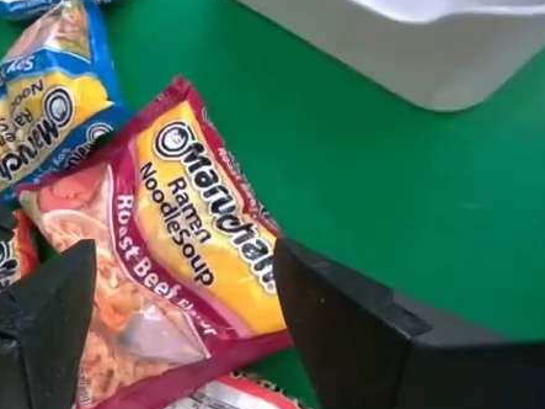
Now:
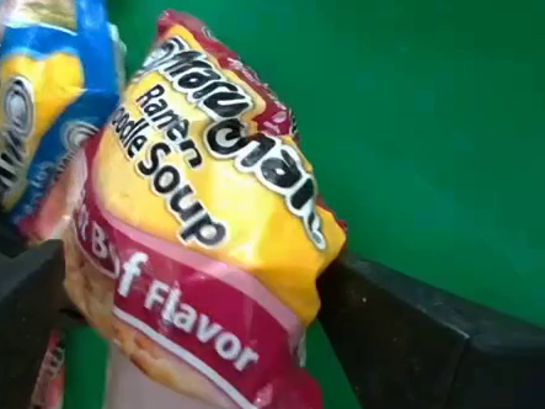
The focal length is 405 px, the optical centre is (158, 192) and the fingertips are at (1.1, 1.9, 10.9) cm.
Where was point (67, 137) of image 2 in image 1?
[89, 131]
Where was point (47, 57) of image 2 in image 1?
[77, 77]
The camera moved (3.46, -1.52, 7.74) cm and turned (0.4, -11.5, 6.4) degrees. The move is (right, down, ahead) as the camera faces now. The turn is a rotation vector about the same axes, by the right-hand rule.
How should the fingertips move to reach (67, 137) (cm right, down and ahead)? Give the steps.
In image 1: (89, 131)
Lens distortion: small
With the camera's turn undone = (89, 131) rotated by (-0.4, 11.5, -6.4) degrees = (165, 138)
Parallax in x = 165 - 67 = 98 px
Pixels from centre = 165 - 158 = 7 px
Depth = (focal length * move right - pixels from centre * move ahead) / parallax = (405 * 3.46 - 7 * 7.74) / 98 = (1401.3 - 54.18) / 98 = 1347.12 / 98 = 13.7 cm
Right of the camera = (x - centre x) * depth / focal length = (67 - 158) * 13.7 / 405 = -3.1 cm
Down from the camera = (y - centre y) * depth / focal length = (137 - 192) * 13.7 / 405 = -1.9 cm
Offset = (right, down, depth) - fingertips = (-3.1, -1.9, 13.7) - (1.1, 1.9, 10.9) = (-4.2, -3.8, 2.8) cm
Between the fingers? no
